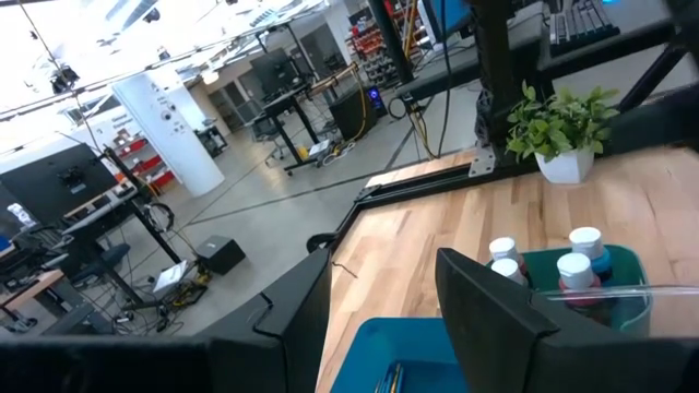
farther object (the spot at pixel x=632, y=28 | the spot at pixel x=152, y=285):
The spot at pixel x=152, y=285.
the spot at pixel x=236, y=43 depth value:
5.54 m.
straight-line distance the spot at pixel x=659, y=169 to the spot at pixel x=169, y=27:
6.16 m.
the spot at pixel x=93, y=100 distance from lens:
4.72 m.
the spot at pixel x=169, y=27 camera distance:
5.18 m.
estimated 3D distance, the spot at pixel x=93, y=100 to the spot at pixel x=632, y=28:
5.77 m.
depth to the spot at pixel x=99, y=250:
3.06 m.
